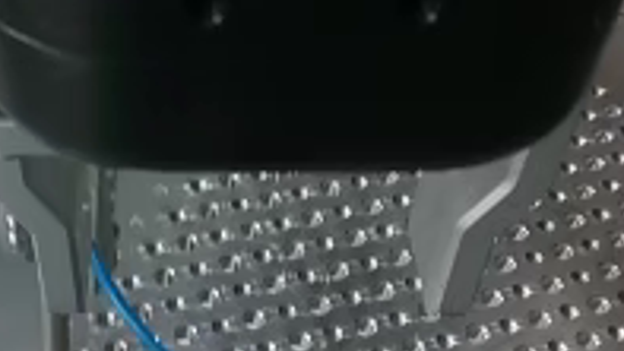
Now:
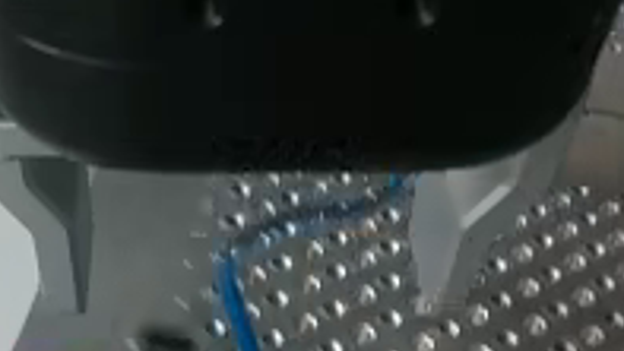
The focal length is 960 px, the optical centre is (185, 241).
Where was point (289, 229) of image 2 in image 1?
hidden
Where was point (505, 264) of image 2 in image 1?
hidden
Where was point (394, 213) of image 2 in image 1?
hidden
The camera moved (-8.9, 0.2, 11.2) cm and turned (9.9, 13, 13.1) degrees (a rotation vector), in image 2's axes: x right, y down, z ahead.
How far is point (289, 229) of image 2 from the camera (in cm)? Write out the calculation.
Same point in image 1: hidden, so can't triangulate
Depth: about 36.3 cm
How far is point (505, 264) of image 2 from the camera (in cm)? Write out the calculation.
Same point in image 1: hidden, so can't triangulate
Depth: about 36.6 cm
